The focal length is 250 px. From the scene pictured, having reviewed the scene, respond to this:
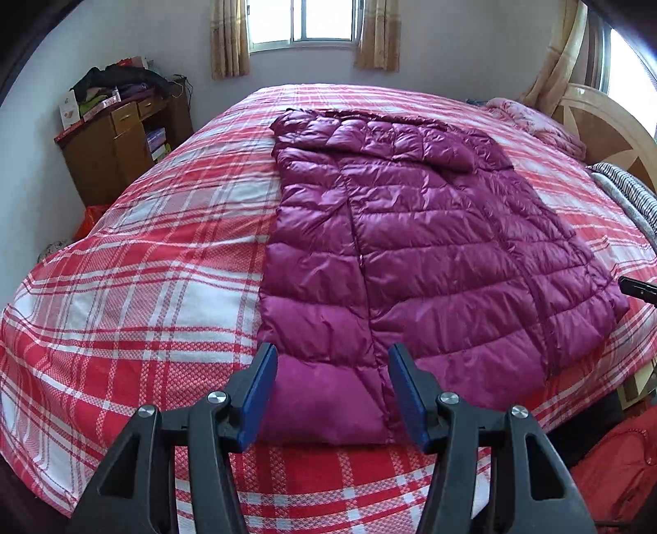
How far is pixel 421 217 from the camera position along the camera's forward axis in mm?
216

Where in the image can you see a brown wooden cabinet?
(119, 139)

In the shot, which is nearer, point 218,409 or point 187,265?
point 218,409

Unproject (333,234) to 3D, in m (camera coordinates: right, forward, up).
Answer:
(0.003, 0.202, 0.038)

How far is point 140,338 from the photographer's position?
0.428 ft

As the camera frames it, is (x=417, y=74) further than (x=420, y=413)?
Yes

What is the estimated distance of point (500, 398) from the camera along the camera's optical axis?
122 mm

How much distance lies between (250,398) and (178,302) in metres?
0.11

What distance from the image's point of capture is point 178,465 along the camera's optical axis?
8.9cm

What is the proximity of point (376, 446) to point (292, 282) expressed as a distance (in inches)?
4.61

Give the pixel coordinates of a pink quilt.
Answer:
[534, 119]

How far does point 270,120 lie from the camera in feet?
1.58

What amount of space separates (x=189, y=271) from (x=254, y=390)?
5.11 inches

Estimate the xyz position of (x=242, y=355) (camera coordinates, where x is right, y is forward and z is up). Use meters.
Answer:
(-0.050, 0.134, -0.042)

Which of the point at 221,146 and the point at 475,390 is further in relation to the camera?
the point at 221,146

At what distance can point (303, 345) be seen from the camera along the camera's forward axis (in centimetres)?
14.5

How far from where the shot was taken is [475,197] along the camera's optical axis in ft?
0.82

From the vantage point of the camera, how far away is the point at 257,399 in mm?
86

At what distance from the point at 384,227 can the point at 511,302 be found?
0.12 m
